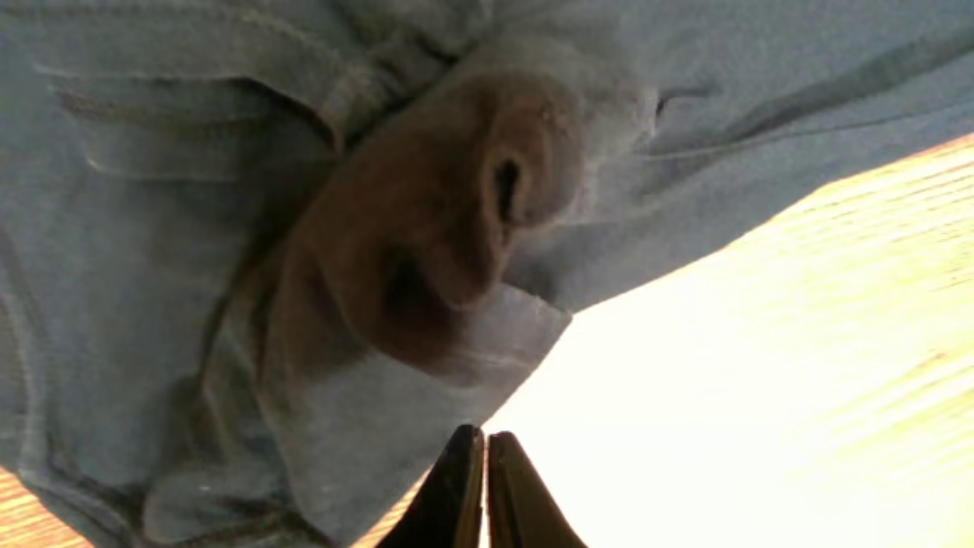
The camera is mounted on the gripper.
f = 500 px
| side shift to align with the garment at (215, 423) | Left 0.08 m. |
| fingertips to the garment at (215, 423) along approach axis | 0.05 m. |
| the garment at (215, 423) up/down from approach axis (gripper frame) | Down 0.04 m. |
